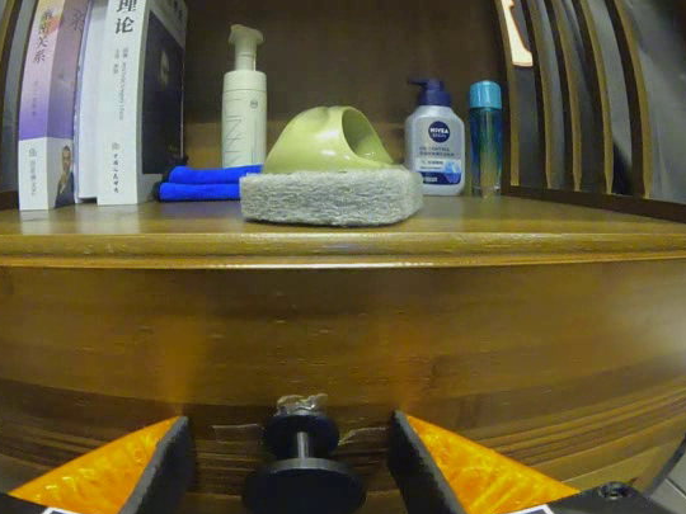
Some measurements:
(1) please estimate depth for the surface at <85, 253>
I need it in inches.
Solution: 5.1 in
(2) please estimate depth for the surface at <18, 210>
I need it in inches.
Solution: 10.1 in
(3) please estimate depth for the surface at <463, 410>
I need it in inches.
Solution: 6.0 in
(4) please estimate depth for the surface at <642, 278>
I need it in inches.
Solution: 6.0 in
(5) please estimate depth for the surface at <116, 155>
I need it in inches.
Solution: 10.6 in
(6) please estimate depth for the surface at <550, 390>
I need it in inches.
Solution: 6.1 in
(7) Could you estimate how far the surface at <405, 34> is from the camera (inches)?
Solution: 17.8 in
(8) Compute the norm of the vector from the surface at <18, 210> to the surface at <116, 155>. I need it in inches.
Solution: 4.0 in
